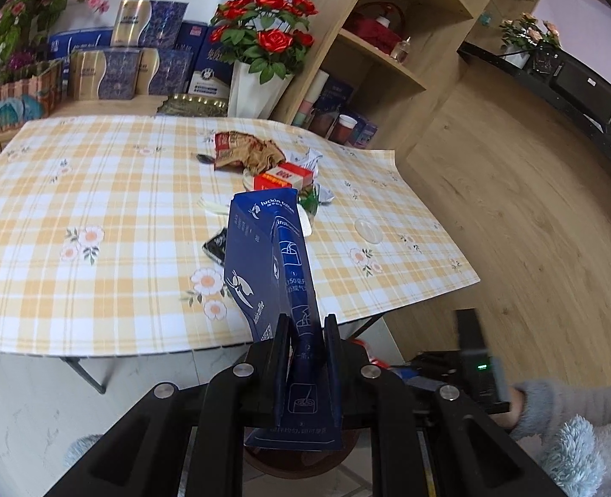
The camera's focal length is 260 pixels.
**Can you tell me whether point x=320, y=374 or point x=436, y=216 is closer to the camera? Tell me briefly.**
Point x=320, y=374.

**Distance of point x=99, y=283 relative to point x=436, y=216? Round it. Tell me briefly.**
Approximately 98cm.

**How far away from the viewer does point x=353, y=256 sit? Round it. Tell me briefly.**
The depth is 46cm.

